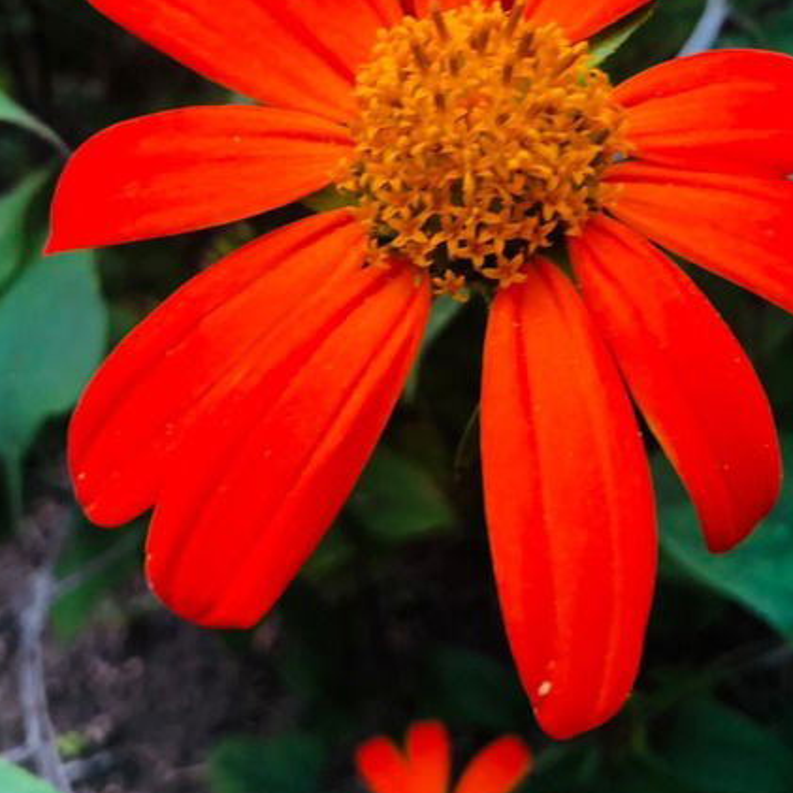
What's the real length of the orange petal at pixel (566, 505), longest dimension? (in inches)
1.4 inches
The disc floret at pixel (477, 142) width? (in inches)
0.9 inches
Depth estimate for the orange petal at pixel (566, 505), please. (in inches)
6.1 inches
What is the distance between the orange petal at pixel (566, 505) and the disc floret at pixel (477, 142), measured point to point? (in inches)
1.3 inches
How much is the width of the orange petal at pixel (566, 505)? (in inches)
0.5 inches
